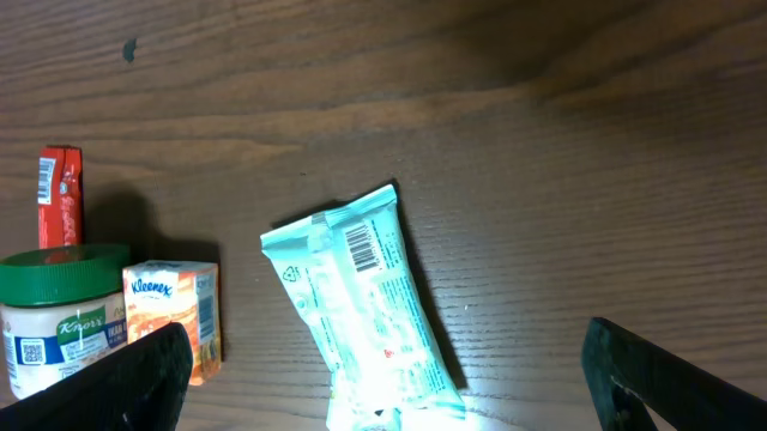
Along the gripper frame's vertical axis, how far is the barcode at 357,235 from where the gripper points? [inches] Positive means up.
-1.1
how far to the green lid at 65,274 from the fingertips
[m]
0.221
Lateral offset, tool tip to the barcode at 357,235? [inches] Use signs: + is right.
-0.5
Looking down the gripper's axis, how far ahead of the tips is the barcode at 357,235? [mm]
117
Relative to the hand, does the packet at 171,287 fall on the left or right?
left
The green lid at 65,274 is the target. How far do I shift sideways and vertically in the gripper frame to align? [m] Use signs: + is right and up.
(-0.182, -0.053)
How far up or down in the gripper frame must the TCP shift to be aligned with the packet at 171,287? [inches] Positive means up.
-2.5
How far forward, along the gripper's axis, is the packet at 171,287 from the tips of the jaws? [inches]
4.7
